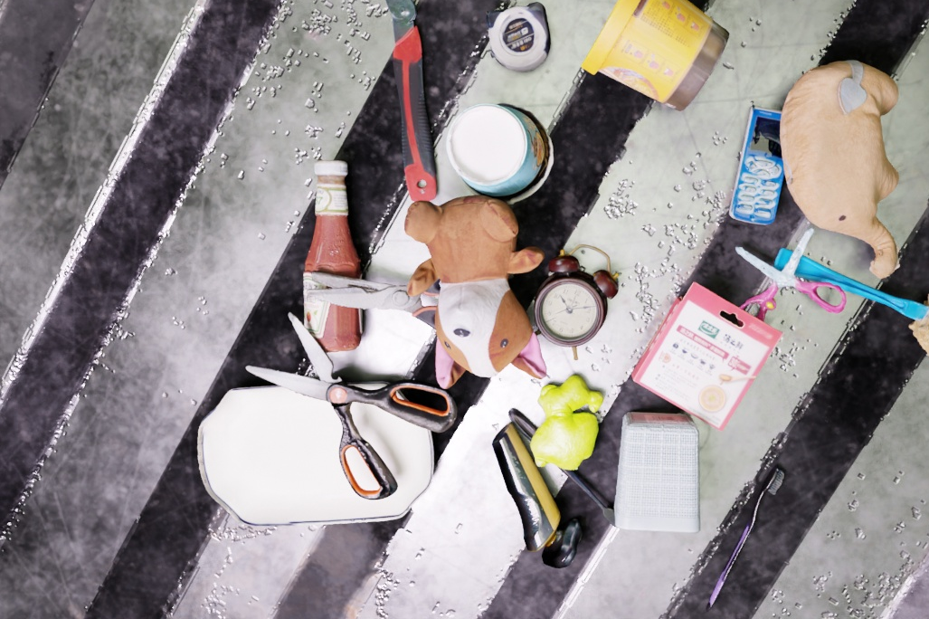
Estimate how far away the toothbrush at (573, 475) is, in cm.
94.1
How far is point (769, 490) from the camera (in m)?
0.94
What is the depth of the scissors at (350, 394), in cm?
89.1
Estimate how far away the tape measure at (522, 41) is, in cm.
88.4
